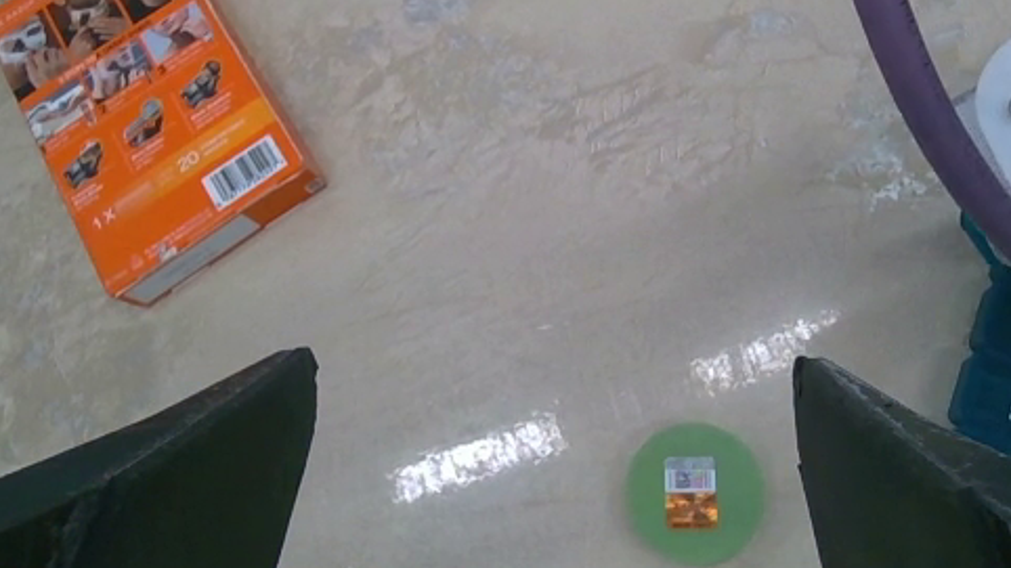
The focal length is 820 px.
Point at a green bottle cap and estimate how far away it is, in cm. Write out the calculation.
Location: (697, 483)
Endpoints: (695, 424), (695, 564)
Size in the image = 564 − 424 = 140 px
Actual size ≈ 4.9 cm
Distance from the camera = focal length × actual size / size in the image = 820 × 4.9 / 140 = 28.7 cm
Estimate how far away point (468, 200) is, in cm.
35.6
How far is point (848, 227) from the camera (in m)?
0.33
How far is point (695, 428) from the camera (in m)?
0.30
